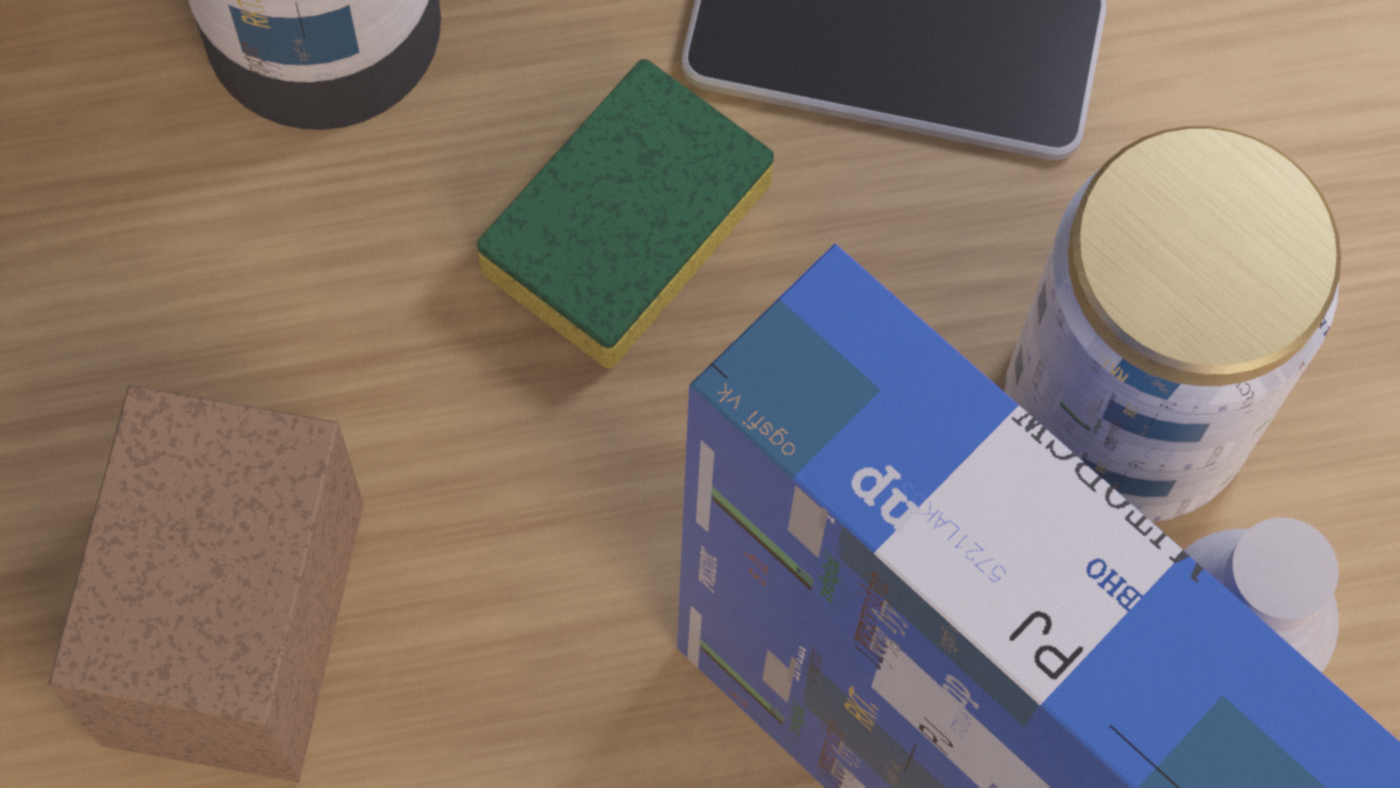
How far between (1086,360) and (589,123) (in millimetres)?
222

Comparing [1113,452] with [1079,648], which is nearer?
[1079,648]

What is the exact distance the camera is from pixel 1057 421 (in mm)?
912

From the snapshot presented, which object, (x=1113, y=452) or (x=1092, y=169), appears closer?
(x=1113, y=452)

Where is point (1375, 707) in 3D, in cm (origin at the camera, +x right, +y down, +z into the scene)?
(23.0, 10.7, 94.7)

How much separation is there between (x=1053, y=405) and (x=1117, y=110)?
16.2 cm

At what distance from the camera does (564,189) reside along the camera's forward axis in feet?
3.20

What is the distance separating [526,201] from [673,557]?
13.5 cm

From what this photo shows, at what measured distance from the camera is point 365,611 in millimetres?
952

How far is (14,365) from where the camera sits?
0.98m

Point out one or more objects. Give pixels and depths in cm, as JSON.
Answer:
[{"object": "jar", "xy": [1178, 312], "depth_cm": 83.4}]

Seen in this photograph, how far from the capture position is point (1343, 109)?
3.356 ft

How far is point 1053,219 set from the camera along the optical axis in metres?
1.01

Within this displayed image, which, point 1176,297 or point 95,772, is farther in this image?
point 95,772

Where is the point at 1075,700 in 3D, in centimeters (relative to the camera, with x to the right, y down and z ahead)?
(9.1, 7.4, 67.2)

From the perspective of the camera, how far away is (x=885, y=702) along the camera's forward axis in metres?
0.79

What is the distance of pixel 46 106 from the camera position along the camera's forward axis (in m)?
1.01

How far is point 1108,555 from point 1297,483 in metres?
0.31
